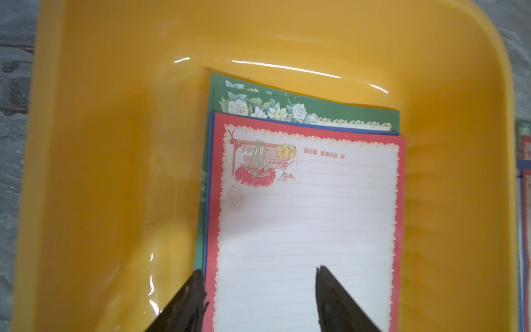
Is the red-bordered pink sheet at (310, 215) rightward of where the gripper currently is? yes
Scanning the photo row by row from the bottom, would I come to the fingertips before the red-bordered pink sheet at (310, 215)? yes
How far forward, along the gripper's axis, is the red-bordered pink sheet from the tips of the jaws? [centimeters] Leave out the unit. 5.7
